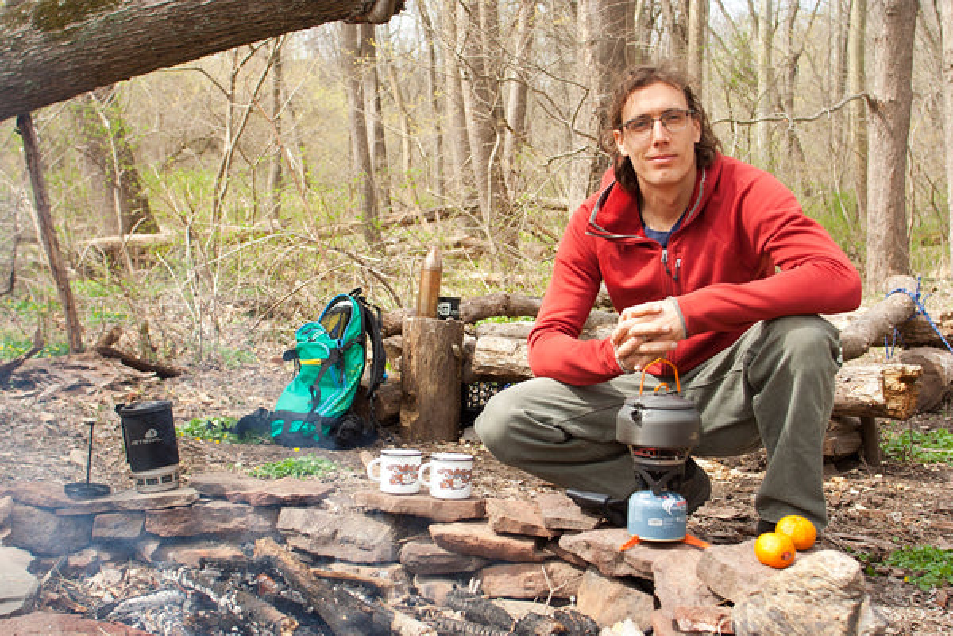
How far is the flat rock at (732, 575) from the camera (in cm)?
218.9
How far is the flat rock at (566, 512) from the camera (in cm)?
281.1
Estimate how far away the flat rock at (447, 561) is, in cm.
297.7
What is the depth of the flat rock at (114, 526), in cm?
303.9
